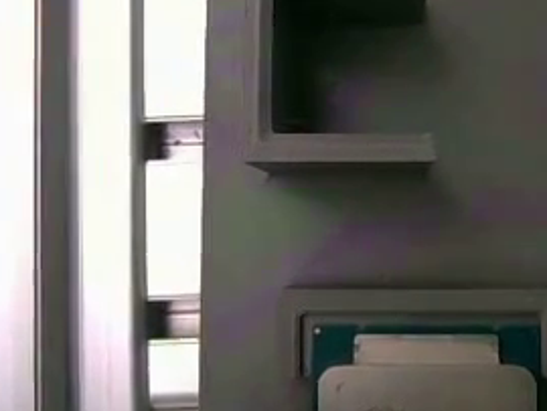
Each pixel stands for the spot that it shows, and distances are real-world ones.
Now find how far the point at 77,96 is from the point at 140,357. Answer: 6.1 cm
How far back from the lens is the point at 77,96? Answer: 18.9 cm
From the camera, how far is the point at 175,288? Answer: 18.5 cm
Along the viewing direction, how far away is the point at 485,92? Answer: 17.1 cm
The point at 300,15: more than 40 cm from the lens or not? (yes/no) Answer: no
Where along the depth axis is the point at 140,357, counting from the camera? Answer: 18.6 cm
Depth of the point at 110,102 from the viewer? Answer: 18.7 cm
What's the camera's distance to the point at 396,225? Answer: 17.3 cm
